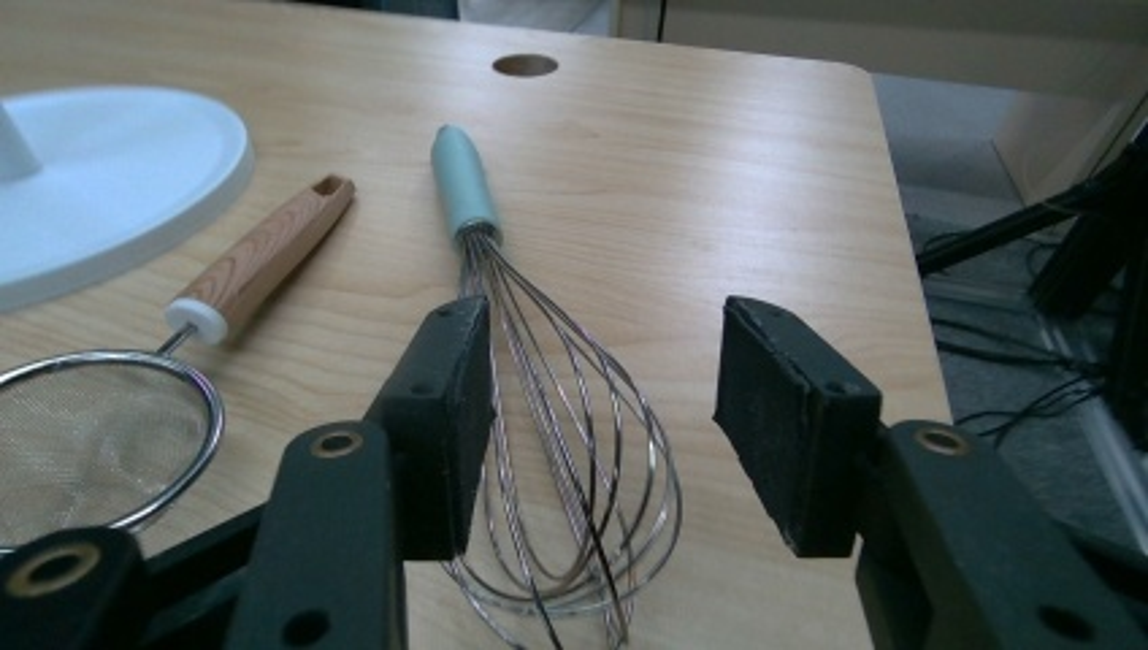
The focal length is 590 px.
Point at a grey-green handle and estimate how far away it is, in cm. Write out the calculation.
Pixel: (461, 177)
Endpoints: (440, 187), (484, 174)
Size in pixels = √((484 - 440)² + (187 - 174)²) = 46 px
True size ≈ 2.0 cm
Depth = focal length × true size / size in pixels = 590 × 2.0 / 46 = 25.7 cm
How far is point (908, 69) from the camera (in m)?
1.373
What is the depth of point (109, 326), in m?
0.225
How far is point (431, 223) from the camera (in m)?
0.281
